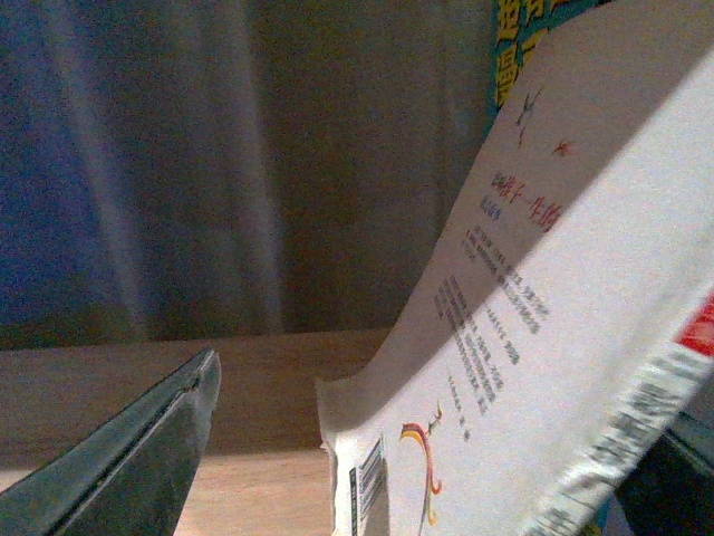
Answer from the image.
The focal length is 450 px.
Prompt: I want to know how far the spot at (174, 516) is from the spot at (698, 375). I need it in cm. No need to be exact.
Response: 9 cm

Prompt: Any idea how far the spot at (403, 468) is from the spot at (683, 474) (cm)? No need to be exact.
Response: 10 cm

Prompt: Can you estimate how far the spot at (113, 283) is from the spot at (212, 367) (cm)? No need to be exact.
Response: 40 cm

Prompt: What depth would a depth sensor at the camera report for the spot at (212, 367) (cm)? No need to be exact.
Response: 10 cm

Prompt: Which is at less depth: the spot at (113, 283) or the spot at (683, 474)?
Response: the spot at (683, 474)

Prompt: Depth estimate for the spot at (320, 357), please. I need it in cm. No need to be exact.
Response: 33 cm

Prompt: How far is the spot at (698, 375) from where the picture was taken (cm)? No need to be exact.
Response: 7 cm

